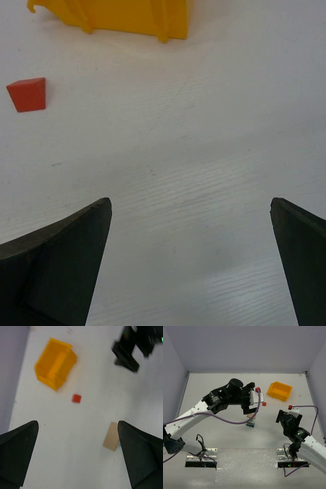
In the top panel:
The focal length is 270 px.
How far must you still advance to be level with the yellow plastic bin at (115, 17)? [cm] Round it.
approximately 23 cm
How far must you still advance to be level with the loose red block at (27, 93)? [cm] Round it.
approximately 15 cm
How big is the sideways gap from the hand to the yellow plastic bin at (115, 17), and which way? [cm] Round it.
left: 9 cm
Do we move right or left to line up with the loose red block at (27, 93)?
left
